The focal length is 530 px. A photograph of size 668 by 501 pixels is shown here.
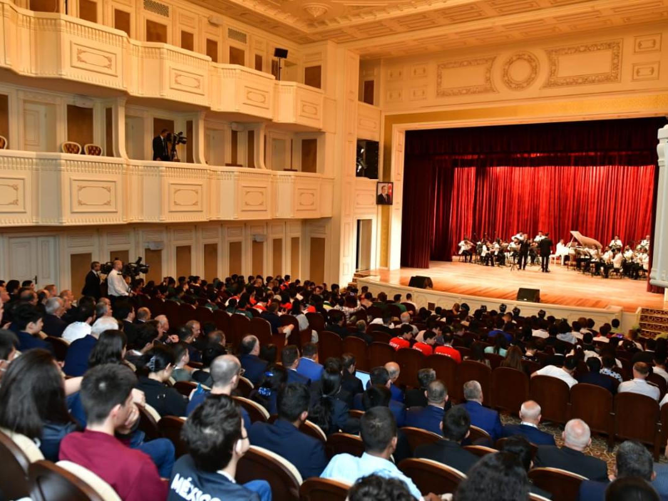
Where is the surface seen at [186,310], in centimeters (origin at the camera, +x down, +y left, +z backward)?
(96, 237, -853)

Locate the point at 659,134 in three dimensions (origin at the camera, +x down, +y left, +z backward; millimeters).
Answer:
(-1083, -3035, -4978)

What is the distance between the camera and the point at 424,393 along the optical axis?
16.2ft

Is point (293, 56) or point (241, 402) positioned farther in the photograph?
point (293, 56)

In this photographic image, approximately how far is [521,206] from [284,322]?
16743 mm

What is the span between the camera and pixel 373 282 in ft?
54.1

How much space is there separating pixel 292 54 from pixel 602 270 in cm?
1327

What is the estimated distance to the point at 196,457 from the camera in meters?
2.09

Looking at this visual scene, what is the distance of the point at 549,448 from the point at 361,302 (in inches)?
297

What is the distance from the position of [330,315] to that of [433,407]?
4.91m

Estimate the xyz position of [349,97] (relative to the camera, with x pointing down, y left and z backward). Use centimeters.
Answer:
(-491, -50, -1713)

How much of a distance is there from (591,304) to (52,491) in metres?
14.0

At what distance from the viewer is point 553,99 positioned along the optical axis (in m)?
15.3

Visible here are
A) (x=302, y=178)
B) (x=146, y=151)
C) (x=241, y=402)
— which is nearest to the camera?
(x=241, y=402)

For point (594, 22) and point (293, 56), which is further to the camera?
point (293, 56)

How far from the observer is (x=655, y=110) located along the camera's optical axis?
13883 mm

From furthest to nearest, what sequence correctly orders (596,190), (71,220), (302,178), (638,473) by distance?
1. (596,190)
2. (302,178)
3. (71,220)
4. (638,473)

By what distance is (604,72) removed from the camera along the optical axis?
14537mm

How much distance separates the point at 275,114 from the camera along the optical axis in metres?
15.4

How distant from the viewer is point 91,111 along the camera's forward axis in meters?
12.5

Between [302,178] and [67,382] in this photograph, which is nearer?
[67,382]

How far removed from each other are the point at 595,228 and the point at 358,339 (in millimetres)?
16942

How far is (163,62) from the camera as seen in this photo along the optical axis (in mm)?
12251
